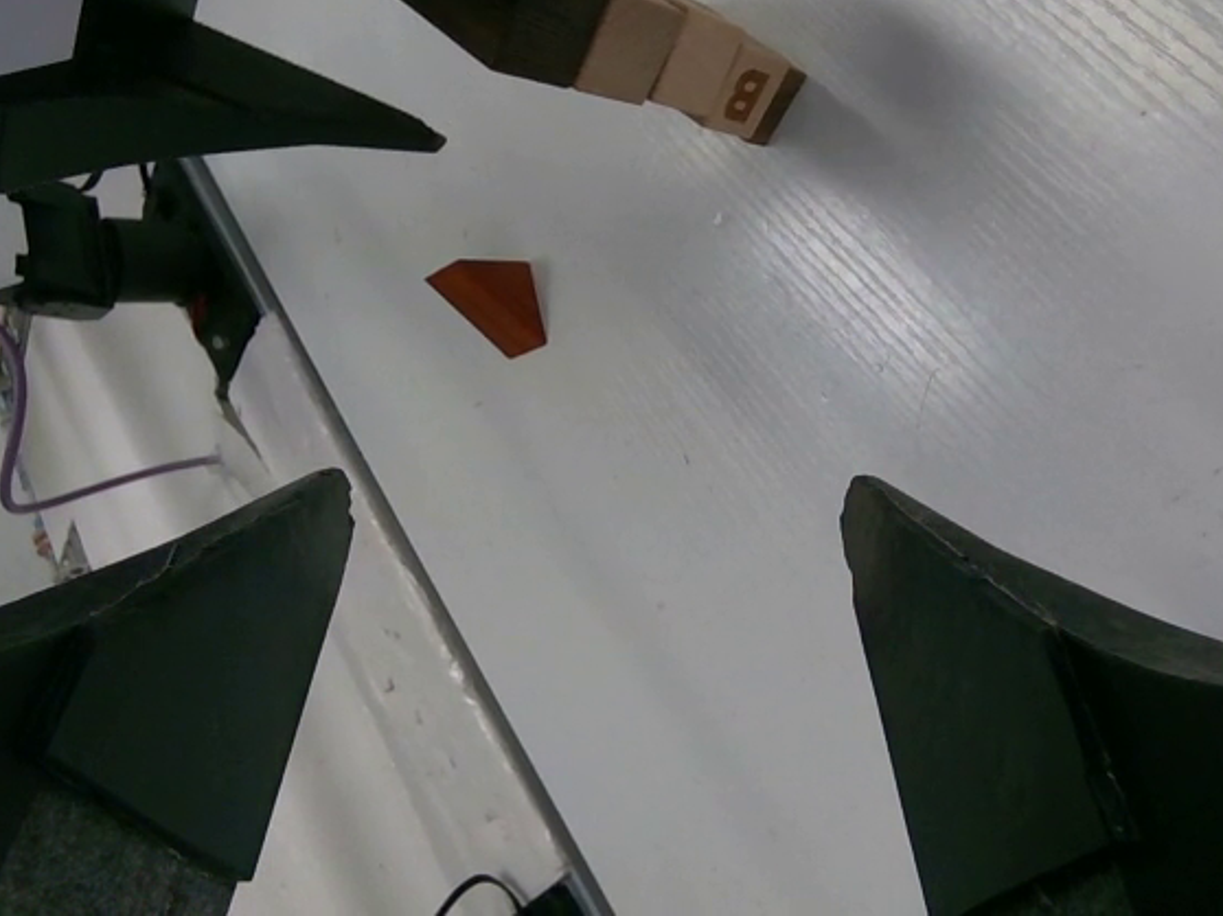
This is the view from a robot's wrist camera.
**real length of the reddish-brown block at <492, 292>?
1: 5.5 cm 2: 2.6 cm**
1

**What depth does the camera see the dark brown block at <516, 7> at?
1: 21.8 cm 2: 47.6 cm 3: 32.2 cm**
1

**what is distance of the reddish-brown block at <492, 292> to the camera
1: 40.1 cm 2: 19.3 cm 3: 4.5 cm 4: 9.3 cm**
1

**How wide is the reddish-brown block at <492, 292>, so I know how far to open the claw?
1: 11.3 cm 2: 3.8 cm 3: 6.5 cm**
2

